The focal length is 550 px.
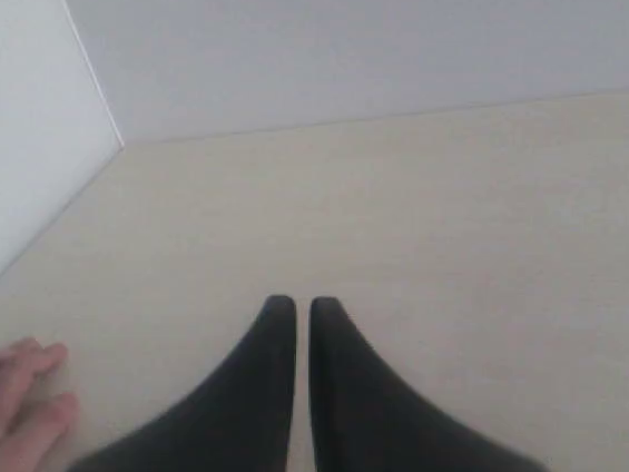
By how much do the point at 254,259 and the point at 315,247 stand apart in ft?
0.18

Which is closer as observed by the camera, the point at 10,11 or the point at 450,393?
the point at 450,393

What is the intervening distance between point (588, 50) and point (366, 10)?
233 mm

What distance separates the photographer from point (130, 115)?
713mm

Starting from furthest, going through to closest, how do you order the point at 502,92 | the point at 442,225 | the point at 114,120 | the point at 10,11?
the point at 114,120 → the point at 502,92 → the point at 10,11 → the point at 442,225

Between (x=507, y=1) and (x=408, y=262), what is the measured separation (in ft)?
1.02

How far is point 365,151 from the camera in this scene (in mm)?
597

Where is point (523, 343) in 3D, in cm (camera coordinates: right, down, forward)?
(12.8, 6.5, 34.3)

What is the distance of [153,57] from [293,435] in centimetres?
50.2

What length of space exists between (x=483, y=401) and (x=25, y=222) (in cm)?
47.7

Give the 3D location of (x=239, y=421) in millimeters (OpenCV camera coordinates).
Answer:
(-9, 23, 68)

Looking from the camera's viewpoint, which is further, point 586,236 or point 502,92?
point 502,92

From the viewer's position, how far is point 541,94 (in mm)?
606

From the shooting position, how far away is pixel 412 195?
0.50 m

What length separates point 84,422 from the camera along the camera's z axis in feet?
1.18

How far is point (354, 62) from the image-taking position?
617 millimetres

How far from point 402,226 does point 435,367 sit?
156mm

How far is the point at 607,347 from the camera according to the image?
329 millimetres

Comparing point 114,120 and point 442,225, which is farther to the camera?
point 114,120

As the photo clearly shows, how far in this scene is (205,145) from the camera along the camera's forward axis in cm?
70.0

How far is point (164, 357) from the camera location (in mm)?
395

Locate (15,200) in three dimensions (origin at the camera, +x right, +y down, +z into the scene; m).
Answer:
(-0.302, -0.036, 0.553)

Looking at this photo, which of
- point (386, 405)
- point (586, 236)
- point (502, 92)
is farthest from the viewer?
point (502, 92)
